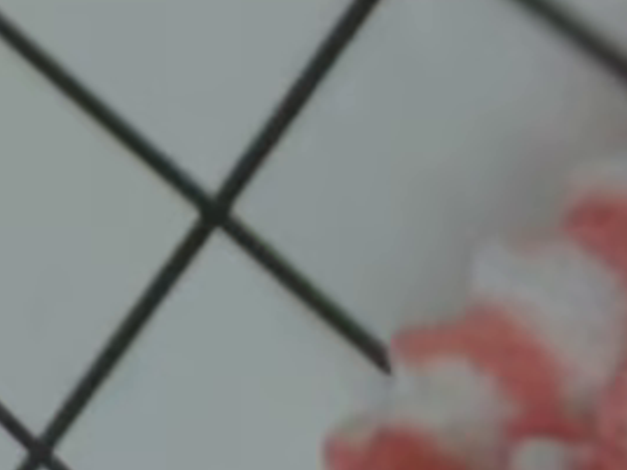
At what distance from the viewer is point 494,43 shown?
0.137m

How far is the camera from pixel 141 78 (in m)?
0.150

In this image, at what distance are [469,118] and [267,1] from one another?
0.076 feet

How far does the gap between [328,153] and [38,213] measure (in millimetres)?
34

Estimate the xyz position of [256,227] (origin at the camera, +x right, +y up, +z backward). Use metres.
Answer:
(-0.006, 0.001, -0.148)

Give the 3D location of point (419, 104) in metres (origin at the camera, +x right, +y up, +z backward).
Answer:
(0.010, 0.012, -0.140)

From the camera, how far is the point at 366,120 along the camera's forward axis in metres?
0.142

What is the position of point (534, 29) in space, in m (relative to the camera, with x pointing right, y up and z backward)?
(0.020, 0.018, -0.136)

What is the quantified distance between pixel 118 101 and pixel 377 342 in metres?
0.037

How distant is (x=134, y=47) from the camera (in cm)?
15.0

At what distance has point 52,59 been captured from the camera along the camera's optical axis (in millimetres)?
153

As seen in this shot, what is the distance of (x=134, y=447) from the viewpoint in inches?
6.14

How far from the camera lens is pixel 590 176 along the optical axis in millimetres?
136

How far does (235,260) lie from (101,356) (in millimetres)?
20

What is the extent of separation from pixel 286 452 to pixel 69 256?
0.032m

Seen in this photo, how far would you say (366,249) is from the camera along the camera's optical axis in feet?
0.472

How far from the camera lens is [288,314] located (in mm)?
148
